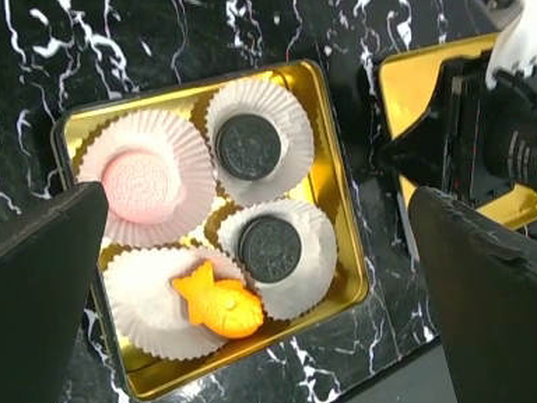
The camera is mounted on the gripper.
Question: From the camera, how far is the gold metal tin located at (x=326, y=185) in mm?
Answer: 390 mm

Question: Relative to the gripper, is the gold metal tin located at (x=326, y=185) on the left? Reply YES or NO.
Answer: NO

